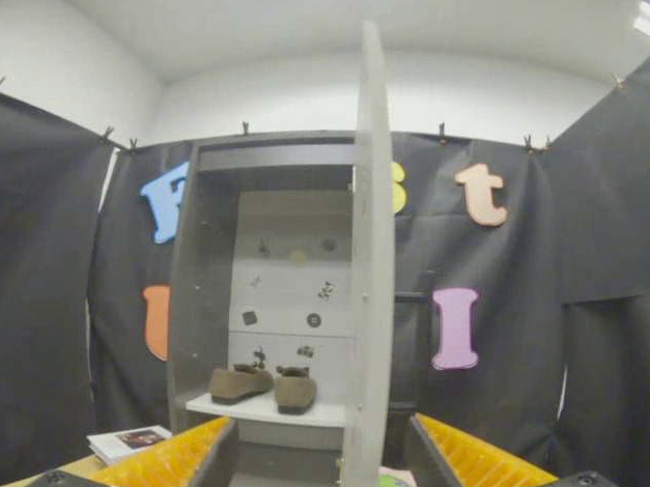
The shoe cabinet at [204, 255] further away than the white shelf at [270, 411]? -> yes
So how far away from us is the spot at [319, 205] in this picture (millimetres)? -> 931 mm
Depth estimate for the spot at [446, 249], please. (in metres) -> 1.073 m
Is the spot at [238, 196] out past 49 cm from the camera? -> yes
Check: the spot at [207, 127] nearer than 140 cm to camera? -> no
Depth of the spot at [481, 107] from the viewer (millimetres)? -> 1433 mm
